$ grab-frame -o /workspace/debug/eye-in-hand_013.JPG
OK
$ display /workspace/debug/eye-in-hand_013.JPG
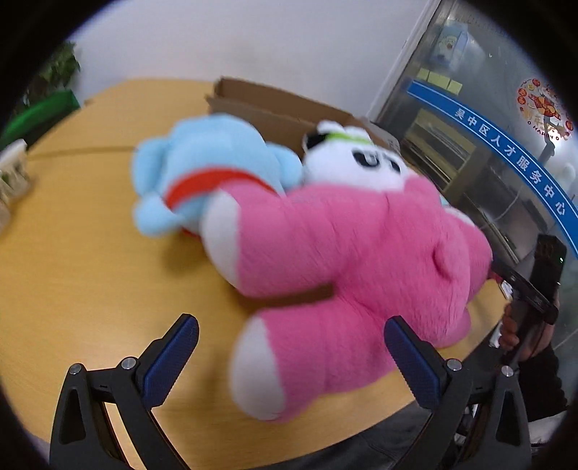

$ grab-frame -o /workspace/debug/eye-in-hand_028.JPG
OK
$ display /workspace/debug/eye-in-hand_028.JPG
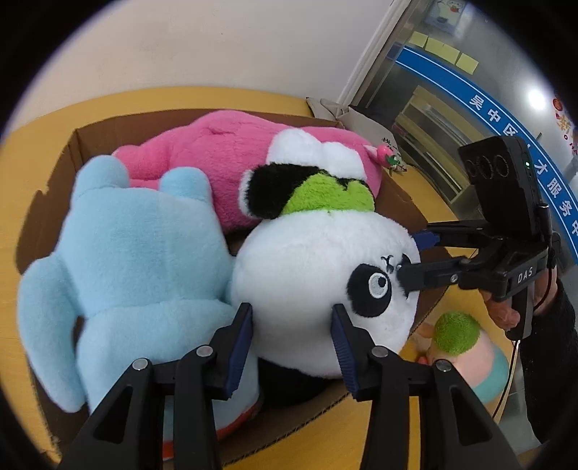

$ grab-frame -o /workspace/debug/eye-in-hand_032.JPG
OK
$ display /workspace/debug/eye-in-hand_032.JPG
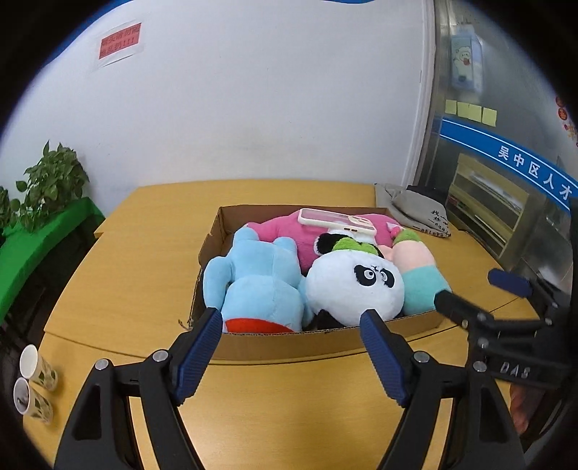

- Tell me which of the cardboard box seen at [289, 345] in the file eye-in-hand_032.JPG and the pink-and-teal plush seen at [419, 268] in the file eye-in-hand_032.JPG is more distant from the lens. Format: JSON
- {"estimate": "pink-and-teal plush"}
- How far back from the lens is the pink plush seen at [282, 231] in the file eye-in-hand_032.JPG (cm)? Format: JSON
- {"estimate_cm": 44.5}
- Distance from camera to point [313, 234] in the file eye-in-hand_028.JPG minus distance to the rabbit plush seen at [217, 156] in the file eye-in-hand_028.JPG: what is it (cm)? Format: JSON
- {"estimate_cm": -5.0}
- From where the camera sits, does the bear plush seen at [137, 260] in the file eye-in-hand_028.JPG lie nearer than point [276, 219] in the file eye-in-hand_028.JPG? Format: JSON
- {"estimate": true}
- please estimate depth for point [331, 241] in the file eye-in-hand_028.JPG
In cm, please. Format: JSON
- {"estimate_cm": 11.6}
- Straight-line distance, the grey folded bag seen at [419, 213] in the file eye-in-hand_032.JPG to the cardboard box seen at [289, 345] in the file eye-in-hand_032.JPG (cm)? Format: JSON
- {"estimate_cm": 68.0}
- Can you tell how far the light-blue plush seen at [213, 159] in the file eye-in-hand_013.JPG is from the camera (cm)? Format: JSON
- {"estimate_cm": 15.0}
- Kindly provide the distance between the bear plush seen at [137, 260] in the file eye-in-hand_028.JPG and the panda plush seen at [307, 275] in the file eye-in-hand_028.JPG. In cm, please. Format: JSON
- {"estimate_cm": 8.7}
